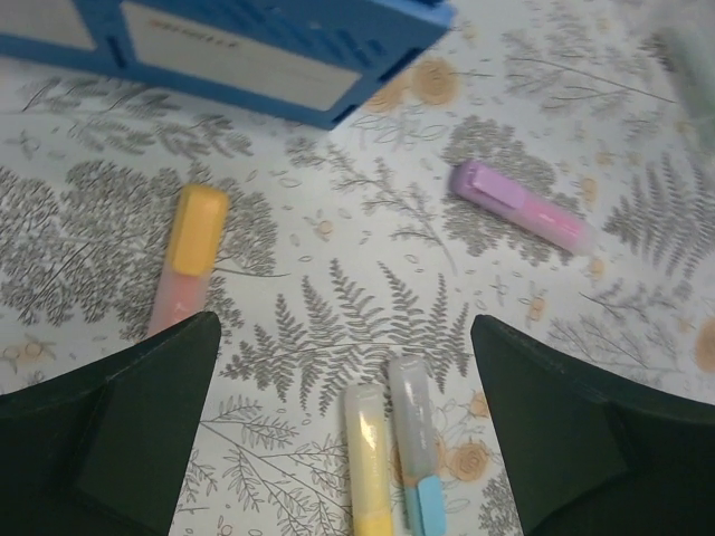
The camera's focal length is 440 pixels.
Prompt: Need depth of the point at column 304, row 54 from the camera. I need it in metres. Format: JSON
Response: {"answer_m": 0.163}

Prompt: please estimate depth for the point at column 236, row 124
I need it in metres. Format: JSON
Response: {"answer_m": 0.234}

Prompt: How far from the camera would you say the point at column 85, row 221 is? I need it in metres. Format: JSON
Response: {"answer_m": 0.213}

Prompt: i need the depth for the point at column 434, row 344
I need it in metres. Format: JSON
Response: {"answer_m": 0.281}

Prompt: Is the gap between the camera and the point at column 118, row 54 smaller than 0.11 m? Format: JSON
Response: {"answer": false}

Prompt: Is it the case that the point at column 627, row 482 is closer to the camera than the point at column 556, row 221? Format: JSON
Response: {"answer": true}

